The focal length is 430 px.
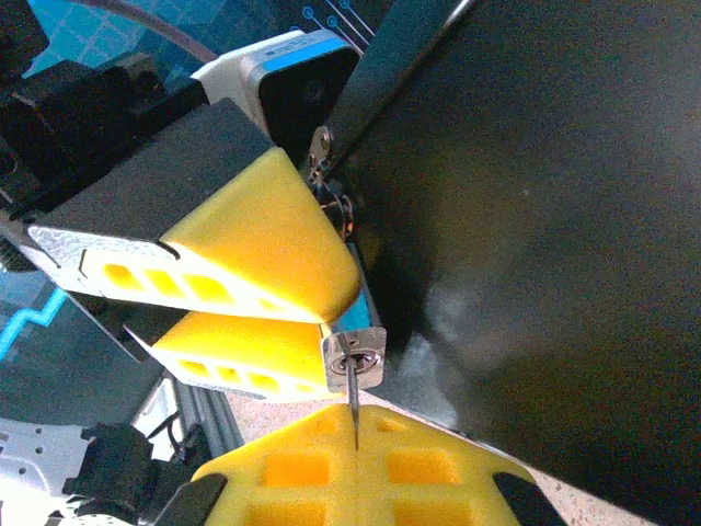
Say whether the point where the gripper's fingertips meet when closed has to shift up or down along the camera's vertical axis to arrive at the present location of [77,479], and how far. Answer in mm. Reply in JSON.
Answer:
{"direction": "down", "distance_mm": 155}

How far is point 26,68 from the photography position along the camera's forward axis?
0.156m

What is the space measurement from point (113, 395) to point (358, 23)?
2.500 ft

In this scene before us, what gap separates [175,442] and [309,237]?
57.3 centimetres

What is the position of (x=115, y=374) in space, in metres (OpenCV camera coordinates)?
(-0.401, 0.181, 0.722)

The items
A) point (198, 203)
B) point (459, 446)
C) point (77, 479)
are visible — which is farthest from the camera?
point (77, 479)

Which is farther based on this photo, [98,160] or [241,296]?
[98,160]

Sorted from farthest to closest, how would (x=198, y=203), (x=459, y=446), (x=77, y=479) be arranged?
(x=77, y=479) > (x=198, y=203) > (x=459, y=446)

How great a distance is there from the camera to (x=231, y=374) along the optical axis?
13.2 cm

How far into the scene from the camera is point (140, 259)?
0.091 metres

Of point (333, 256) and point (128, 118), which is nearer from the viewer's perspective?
point (333, 256)

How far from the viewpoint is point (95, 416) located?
28.72 inches

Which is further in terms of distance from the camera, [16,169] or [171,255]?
[16,169]

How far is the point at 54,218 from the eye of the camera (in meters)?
0.094

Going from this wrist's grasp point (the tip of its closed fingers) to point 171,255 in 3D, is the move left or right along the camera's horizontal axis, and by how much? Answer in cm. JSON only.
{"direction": "left", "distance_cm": 3.8}

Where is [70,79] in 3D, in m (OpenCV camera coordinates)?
(-0.073, -0.049, 0.110)

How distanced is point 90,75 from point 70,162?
2.4 cm

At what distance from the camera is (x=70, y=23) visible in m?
0.552

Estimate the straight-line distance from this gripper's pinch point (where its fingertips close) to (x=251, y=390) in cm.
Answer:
5.2

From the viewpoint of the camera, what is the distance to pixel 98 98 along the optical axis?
11.5 cm

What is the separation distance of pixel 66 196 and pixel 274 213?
0.221 ft

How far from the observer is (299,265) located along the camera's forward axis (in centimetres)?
9.2

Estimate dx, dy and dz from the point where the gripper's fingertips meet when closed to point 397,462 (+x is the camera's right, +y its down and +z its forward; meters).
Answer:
(0.006, -0.002, -0.022)

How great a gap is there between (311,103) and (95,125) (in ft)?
0.251

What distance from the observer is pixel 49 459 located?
0.373 meters

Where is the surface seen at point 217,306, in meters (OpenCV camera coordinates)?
(-0.031, 0.009, 0.098)

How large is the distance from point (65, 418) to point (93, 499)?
40.7cm
